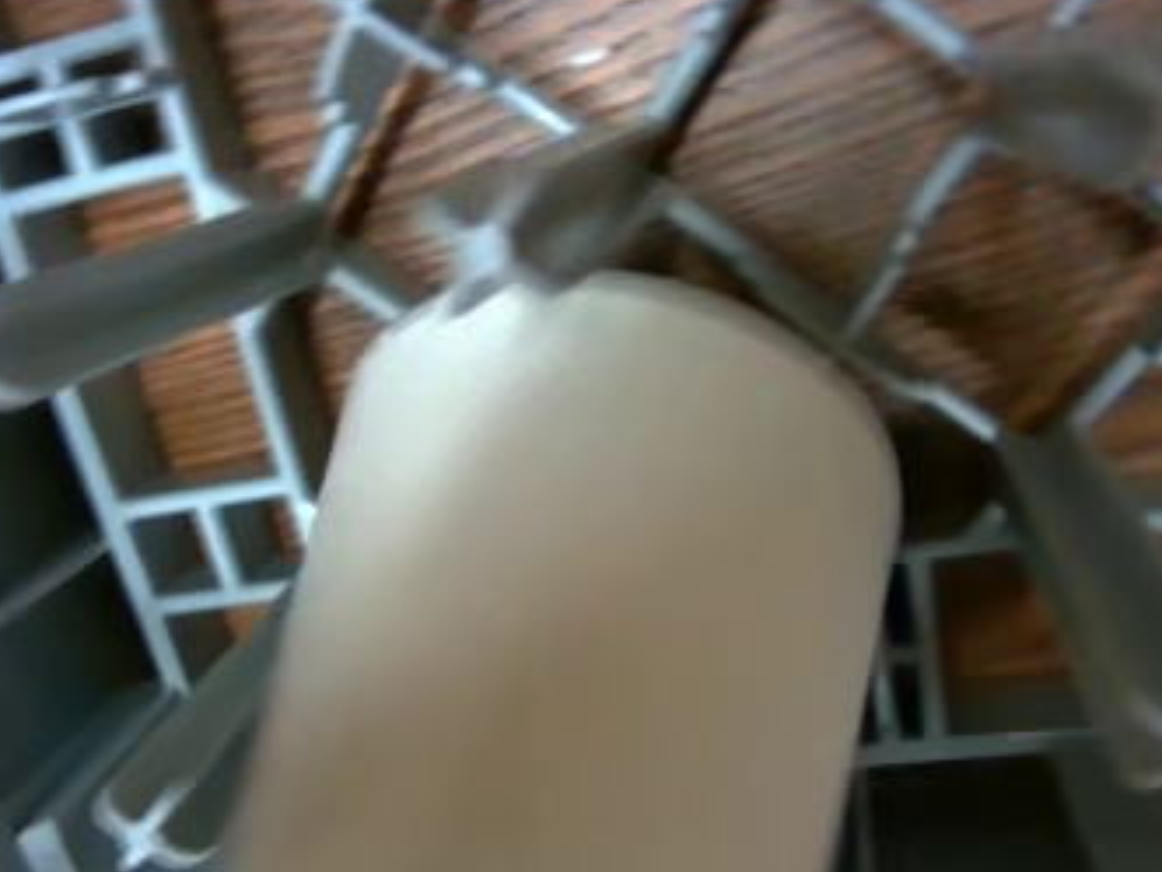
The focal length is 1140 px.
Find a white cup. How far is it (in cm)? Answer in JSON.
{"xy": [558, 681], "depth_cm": 10.9}
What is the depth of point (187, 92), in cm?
16.8
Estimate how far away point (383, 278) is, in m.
0.18
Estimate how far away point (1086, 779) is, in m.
0.17
